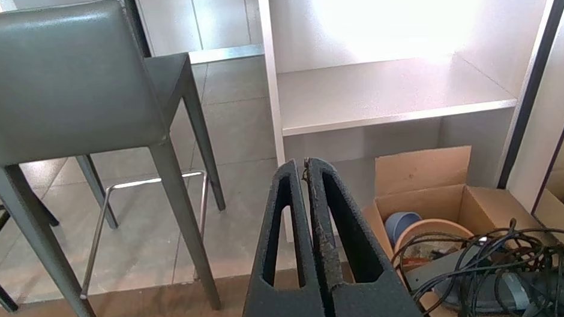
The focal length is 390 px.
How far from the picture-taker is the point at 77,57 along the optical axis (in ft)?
2.15

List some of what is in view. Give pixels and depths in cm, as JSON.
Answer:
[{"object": "grey stool", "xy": [35, 79], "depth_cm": 66.3}]

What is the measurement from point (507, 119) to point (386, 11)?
436 millimetres

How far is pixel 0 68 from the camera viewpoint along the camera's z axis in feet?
2.12

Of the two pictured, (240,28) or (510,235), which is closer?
(510,235)

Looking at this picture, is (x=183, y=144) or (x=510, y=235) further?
(x=183, y=144)

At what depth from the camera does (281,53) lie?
1.14 metres

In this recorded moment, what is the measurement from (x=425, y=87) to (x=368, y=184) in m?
0.37

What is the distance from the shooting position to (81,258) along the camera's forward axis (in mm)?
1258

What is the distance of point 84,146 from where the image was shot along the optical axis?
2.442 ft

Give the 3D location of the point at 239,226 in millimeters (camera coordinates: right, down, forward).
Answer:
(-150, 235, 1314)

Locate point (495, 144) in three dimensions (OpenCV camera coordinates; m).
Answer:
(0.563, -0.036, 1.025)

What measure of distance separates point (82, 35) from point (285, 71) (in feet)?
2.10

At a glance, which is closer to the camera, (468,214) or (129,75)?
(129,75)

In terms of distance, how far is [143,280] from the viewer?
1153mm

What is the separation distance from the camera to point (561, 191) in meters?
1.10

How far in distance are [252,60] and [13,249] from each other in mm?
1720

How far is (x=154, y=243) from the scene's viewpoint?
50.20 inches
